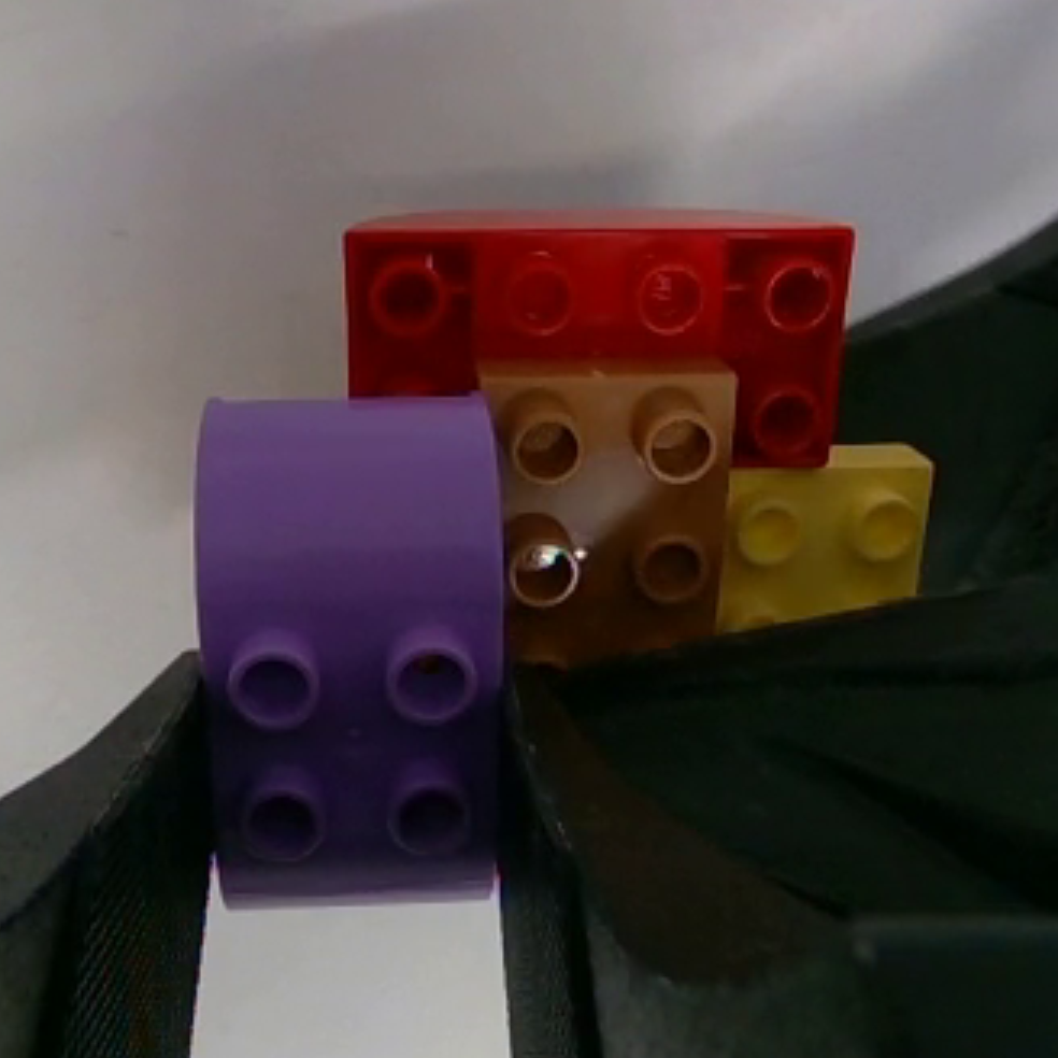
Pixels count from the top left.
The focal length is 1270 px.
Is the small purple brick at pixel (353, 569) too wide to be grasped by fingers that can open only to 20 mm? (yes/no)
Yes.

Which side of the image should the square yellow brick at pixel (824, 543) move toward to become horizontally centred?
left

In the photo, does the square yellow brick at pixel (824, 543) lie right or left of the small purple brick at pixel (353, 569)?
right

